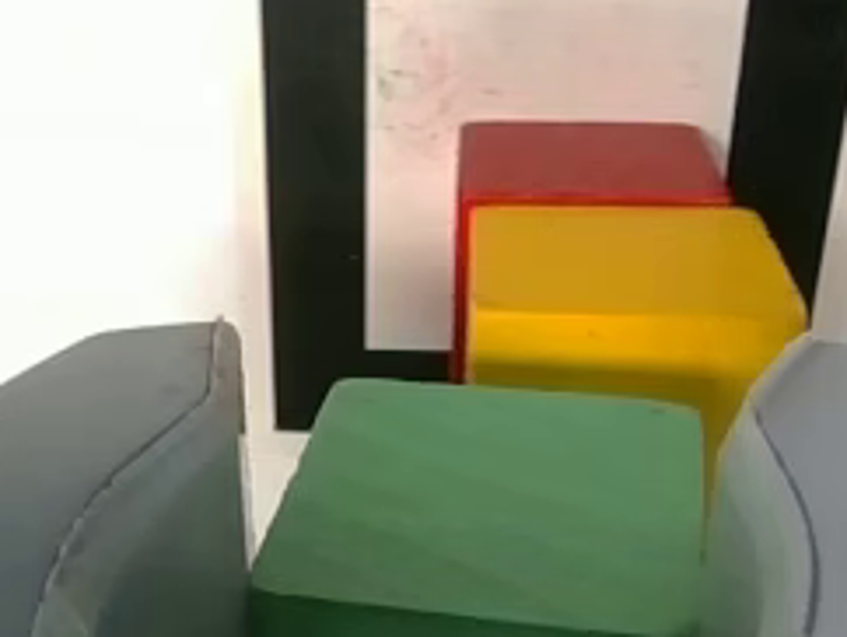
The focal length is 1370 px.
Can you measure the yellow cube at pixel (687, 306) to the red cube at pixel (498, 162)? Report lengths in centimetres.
around 6.1 cm
